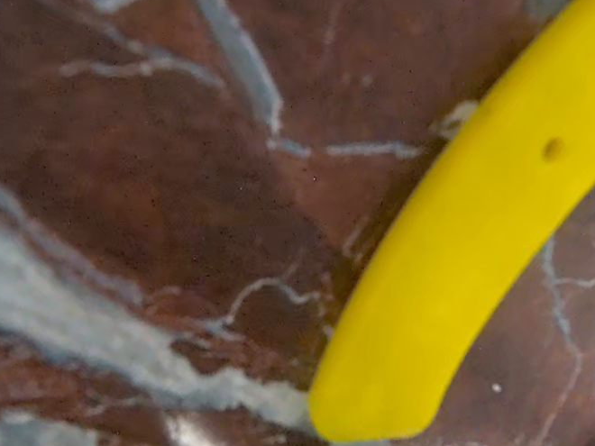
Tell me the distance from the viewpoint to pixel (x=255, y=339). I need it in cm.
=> 7.1 cm.
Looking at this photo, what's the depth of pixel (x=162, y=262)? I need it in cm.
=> 6.4 cm.
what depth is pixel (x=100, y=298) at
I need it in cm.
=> 6.4 cm.
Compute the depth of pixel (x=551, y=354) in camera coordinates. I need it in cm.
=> 8.8 cm.
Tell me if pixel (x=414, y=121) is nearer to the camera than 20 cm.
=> Yep.
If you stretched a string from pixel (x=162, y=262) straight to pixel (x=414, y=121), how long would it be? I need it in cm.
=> 3.0 cm.
